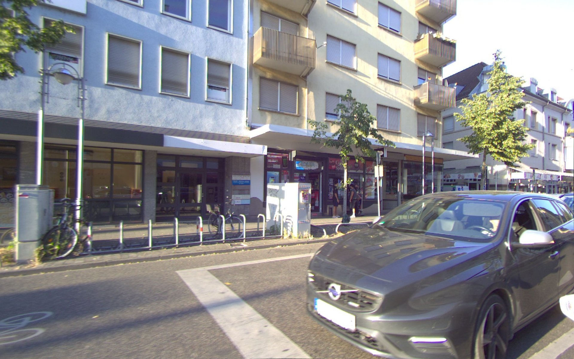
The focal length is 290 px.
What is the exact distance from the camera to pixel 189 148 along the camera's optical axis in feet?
37.2

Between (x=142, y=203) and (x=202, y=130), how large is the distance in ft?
11.9

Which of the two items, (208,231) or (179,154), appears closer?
(208,231)

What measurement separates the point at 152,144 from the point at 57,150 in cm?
599

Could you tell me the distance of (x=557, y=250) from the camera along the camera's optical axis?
10.9 feet

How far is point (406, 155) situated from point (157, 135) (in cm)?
1547

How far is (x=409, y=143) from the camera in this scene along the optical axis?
16733 millimetres

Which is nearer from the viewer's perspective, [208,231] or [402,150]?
[208,231]

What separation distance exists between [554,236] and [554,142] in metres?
40.0

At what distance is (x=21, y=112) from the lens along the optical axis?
30.7ft

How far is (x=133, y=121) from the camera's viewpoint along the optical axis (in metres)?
11.0

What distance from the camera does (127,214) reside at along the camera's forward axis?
11.0 m

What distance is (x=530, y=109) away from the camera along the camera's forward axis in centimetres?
2972

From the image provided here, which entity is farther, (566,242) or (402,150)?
(402,150)

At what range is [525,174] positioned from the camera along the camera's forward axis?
26.0 meters

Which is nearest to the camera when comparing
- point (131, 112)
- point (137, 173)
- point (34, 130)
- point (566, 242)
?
point (566, 242)

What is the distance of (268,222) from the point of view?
1026 cm

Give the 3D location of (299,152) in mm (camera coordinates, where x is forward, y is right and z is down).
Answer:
(14624, 524, -1378)

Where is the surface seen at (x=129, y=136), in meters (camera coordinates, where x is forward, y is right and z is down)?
(9.45, -5.14, -1.40)

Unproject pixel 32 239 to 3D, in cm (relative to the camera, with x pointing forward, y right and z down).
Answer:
(588, -513, 111)

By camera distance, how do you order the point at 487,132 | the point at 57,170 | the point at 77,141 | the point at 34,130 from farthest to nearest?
1. the point at 487,132
2. the point at 57,170
3. the point at 77,141
4. the point at 34,130

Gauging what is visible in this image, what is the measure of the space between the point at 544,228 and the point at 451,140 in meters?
31.8

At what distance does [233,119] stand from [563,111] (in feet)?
132
